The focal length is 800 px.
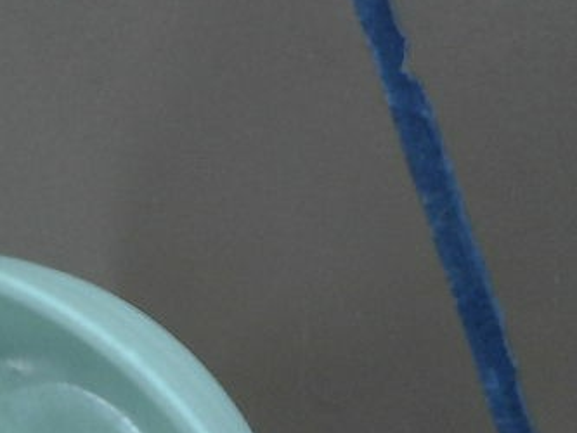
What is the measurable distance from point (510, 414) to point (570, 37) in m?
0.096

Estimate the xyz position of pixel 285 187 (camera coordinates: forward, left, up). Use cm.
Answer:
(21.8, 0.1, 0.8)

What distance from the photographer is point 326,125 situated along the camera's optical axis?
0.702ft

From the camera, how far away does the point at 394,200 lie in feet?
0.697

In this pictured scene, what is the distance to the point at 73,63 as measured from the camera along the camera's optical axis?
0.226m

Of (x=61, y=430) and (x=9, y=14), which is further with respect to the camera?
(x=9, y=14)

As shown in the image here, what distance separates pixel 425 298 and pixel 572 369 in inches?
1.53

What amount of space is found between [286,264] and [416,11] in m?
0.075

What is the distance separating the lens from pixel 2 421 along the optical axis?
0.192 metres

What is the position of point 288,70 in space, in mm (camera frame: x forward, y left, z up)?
(214, 0, 39)

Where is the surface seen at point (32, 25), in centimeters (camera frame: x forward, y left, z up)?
(22.7, 7.5, 5.6)

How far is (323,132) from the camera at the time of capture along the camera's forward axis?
0.703 ft

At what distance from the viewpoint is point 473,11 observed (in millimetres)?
204

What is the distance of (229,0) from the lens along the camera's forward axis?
0.216 m

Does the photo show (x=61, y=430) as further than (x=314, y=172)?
No

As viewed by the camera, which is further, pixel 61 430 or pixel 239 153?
pixel 239 153

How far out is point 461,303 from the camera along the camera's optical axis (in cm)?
21.1

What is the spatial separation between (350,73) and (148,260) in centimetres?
7.7

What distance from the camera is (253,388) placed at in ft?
0.733

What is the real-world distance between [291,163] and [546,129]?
65mm

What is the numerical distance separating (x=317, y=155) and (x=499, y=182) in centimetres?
4.7
